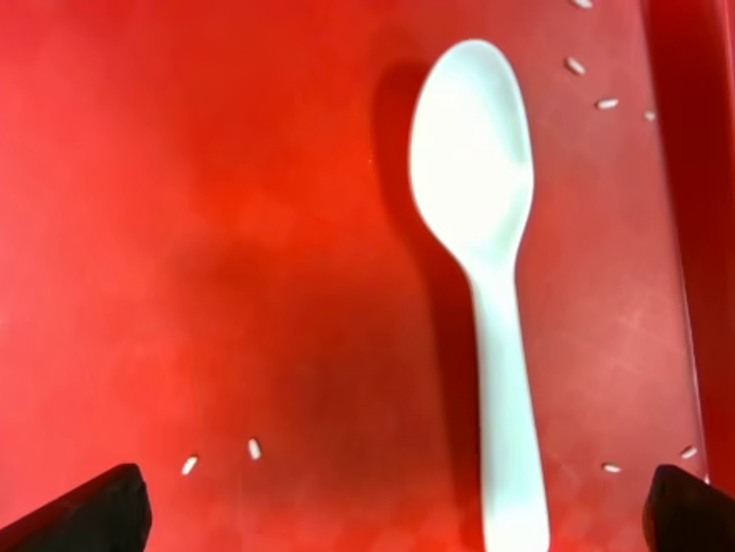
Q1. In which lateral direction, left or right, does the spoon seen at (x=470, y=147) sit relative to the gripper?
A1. The spoon seen at (x=470, y=147)? right.

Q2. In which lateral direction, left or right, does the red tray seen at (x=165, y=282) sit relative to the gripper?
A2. The red tray seen at (x=165, y=282)? left.

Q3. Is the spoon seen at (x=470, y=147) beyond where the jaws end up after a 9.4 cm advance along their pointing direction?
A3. no

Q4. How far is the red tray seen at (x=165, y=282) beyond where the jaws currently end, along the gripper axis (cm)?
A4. Still 4.7 cm.

